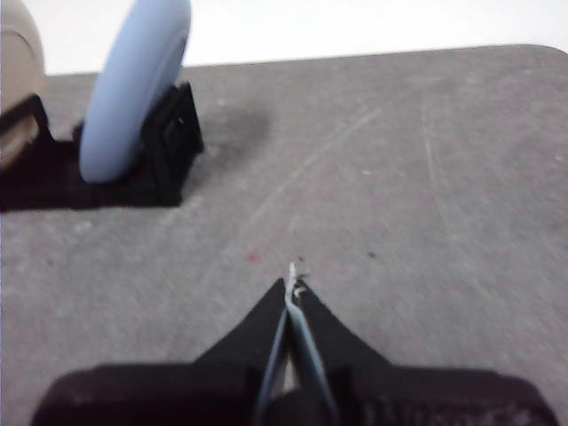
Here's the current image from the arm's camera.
How far into the scene is the point at x=154, y=41, counting from the camera? Reply in plain English. The distance from the camera to the point at x=154, y=41 is 0.284 m.
Depth reading at the point at x=103, y=247? Reply in plain English. The distance between the camera and the point at x=103, y=247 comes out to 0.325 m.
Please report the distance between the lens and the point at x=202, y=79. Reply in plain English. Measured from the camera, the point at x=202, y=79 is 0.655 m away.
I want to know how far the point at x=520, y=115 is from the camera. Reply in plain English. Relative to the camera, the point at x=520, y=115 sits at a depth of 0.472 m.
What's the camera's distance to the point at x=424, y=111? Reply in plain English. In this image, the depth of the point at x=424, y=111 is roughly 0.499 m.
Work out how far the point at x=132, y=245 is from the camera's viewpoint. Reply in plain English. The point at x=132, y=245 is at a depth of 0.325 m.
